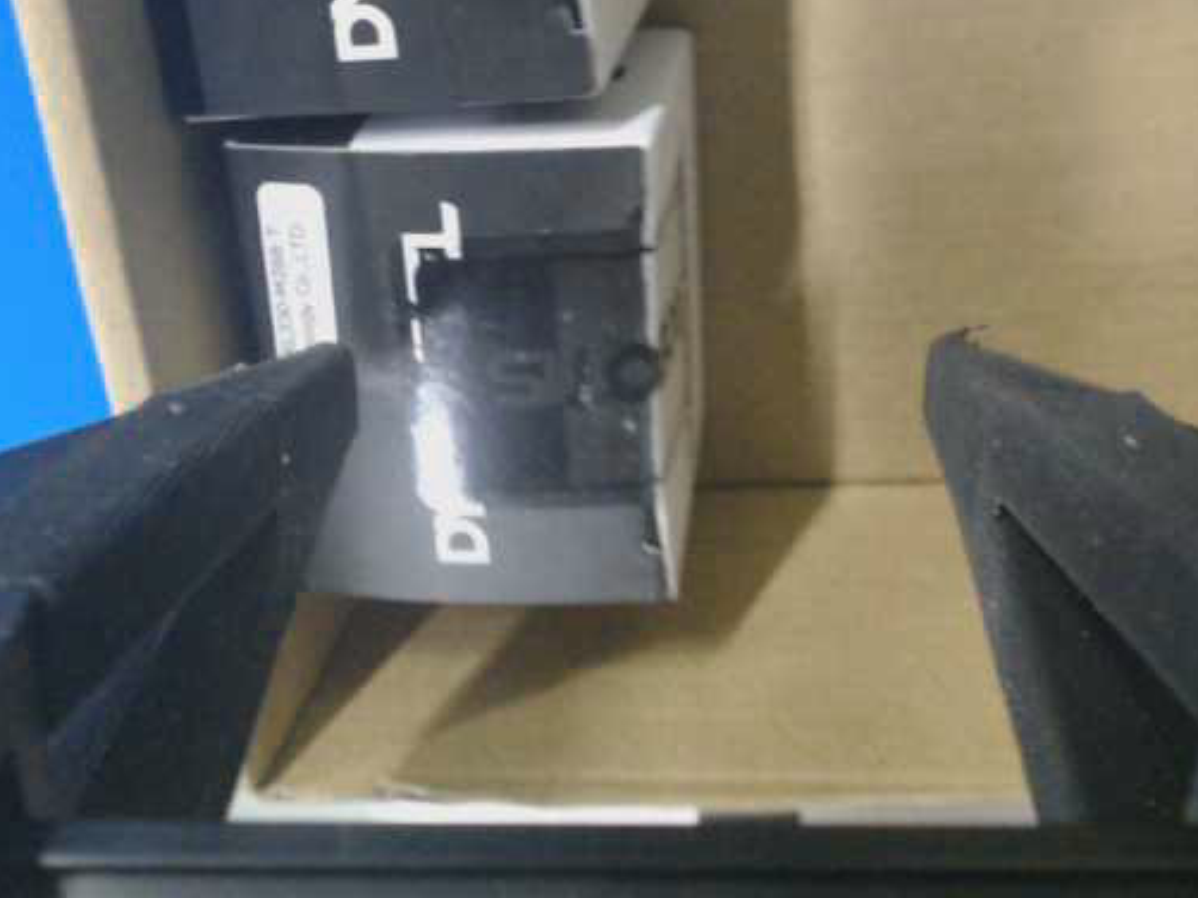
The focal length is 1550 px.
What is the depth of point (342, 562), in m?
0.191
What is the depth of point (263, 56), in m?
0.164
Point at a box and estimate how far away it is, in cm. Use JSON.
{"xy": [497, 259], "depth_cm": 17.0}
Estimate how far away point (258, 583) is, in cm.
14.0
